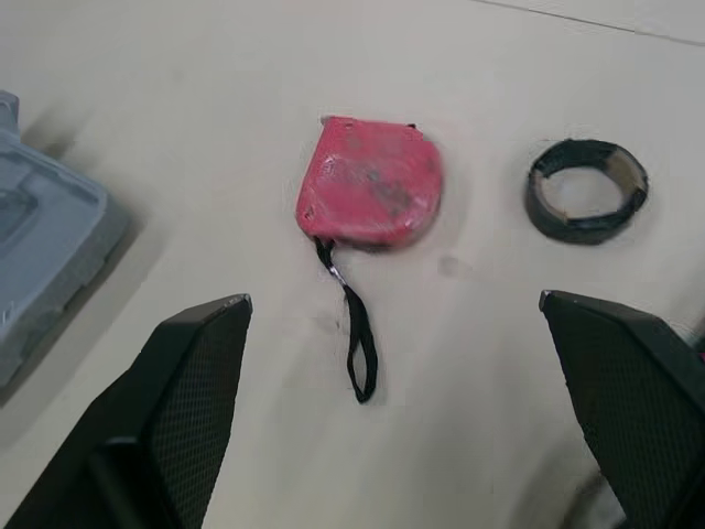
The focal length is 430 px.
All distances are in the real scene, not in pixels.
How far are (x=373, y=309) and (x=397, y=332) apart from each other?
0.048 ft

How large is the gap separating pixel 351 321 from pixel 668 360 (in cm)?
12.2

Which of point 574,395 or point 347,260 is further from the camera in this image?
point 347,260

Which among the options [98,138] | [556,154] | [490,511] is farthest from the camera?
[98,138]

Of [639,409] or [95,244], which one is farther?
[95,244]

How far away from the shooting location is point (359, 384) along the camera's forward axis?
0.170m

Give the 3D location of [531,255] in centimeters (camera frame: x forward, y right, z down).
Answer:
(18.2, 7.5, -0.4)

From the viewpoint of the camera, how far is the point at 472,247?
19.0 centimetres

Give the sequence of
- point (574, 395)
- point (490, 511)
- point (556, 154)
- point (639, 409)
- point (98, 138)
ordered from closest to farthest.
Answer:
point (639, 409)
point (574, 395)
point (490, 511)
point (556, 154)
point (98, 138)

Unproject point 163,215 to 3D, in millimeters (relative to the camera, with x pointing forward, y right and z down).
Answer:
(232, -102, -27)

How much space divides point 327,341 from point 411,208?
6.6 centimetres

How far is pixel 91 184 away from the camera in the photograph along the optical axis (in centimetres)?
21.0

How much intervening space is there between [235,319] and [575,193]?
0.507 ft

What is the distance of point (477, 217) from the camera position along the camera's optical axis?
0.196 metres

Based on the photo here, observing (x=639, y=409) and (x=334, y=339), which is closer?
(x=639, y=409)

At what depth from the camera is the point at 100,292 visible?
21.7 cm

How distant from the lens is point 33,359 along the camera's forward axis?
0.207 meters

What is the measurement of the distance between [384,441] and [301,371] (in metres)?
0.044

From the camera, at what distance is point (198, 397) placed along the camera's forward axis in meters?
0.070

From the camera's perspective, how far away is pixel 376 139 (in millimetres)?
195

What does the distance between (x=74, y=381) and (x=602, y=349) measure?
215 mm

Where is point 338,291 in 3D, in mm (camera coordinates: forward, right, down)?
(193, -7, 11)

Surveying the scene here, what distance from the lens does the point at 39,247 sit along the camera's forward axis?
0.742 feet
